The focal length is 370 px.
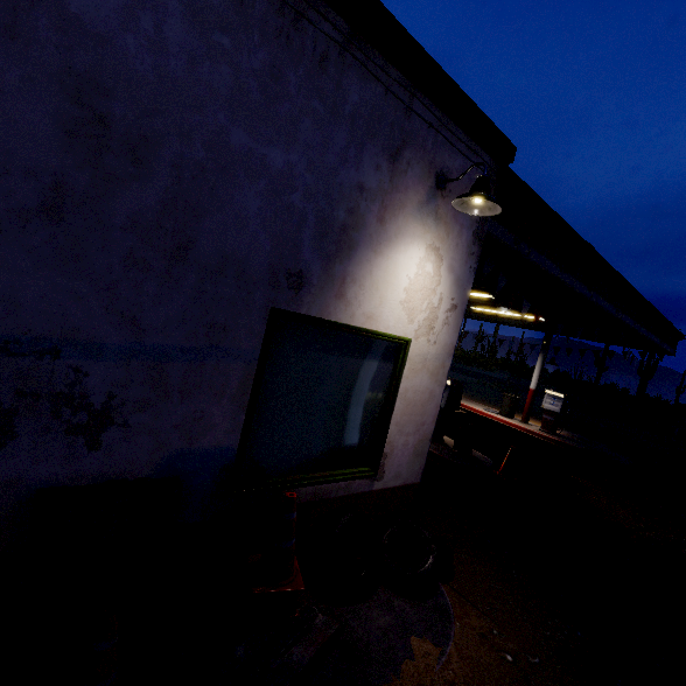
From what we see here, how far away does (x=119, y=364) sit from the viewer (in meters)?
2.39

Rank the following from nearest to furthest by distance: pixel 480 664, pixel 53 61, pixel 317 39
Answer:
pixel 53 61
pixel 317 39
pixel 480 664

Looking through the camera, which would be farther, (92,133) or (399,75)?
(399,75)

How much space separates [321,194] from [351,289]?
86 cm

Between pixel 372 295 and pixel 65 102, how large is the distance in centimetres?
252

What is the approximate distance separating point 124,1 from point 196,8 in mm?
403

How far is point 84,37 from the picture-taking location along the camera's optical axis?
1.95 meters

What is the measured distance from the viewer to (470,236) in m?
4.35

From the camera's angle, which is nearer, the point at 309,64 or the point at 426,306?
the point at 309,64

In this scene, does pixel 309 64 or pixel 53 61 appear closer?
pixel 53 61

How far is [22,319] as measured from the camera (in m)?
2.05

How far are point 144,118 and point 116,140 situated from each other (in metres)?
0.21

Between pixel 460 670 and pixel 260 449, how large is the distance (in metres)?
2.45

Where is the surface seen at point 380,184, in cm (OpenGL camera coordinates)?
(35, 145, -337)

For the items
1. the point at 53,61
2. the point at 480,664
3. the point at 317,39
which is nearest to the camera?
the point at 53,61

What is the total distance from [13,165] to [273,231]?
1471 mm

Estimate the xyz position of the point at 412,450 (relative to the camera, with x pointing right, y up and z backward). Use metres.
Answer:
(0.84, -1.30, -4.52)

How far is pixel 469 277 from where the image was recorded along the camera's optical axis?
4506 millimetres

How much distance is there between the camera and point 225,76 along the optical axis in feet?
7.87

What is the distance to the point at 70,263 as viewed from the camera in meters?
2.12

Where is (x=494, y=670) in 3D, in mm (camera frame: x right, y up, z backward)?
(1283, -2771, -3197)

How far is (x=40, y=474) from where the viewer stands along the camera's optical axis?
2.26m

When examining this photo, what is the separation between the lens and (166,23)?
215 centimetres
